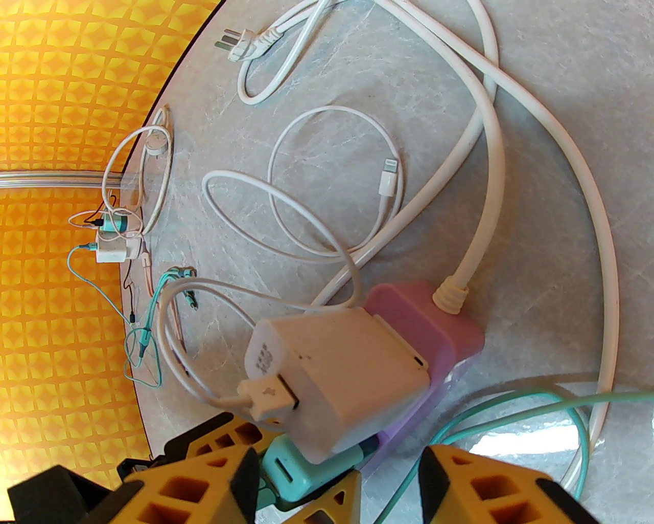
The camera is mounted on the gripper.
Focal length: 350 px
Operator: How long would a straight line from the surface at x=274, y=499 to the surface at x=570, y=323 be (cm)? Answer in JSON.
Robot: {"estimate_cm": 14.5}
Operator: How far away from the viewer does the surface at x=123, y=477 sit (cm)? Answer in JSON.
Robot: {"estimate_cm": 12.7}
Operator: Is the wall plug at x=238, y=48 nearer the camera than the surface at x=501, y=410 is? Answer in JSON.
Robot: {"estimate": false}
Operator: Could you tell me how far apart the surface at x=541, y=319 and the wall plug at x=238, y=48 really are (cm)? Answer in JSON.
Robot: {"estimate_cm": 29.8}
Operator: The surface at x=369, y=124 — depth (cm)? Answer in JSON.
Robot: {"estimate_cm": 18.0}
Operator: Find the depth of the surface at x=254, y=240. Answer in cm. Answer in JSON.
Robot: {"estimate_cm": 25.4}
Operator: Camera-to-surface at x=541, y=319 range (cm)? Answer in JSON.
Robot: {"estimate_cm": 12.1}
